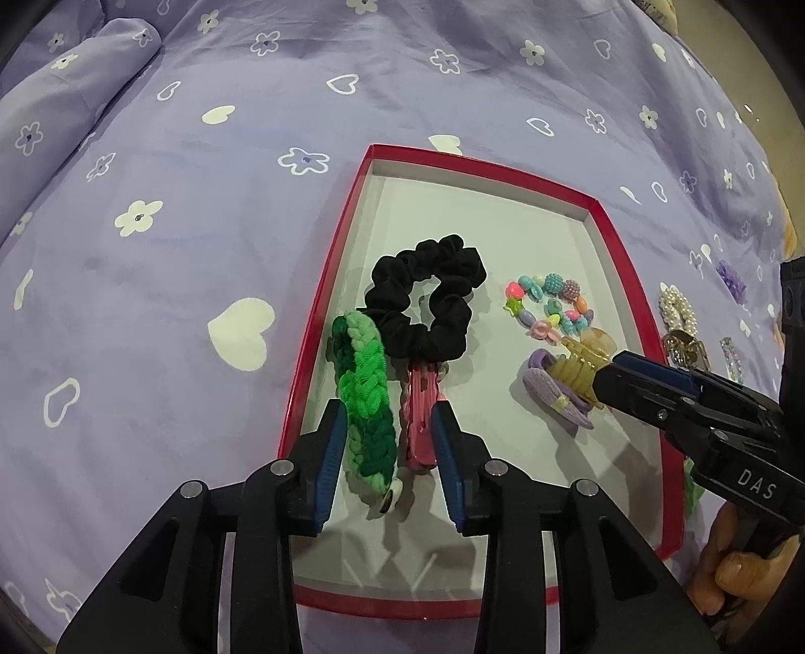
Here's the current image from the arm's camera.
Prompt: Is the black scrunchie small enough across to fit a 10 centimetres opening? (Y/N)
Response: Y

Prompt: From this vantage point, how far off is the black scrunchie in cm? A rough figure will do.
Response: 17 centimetres, roughly.

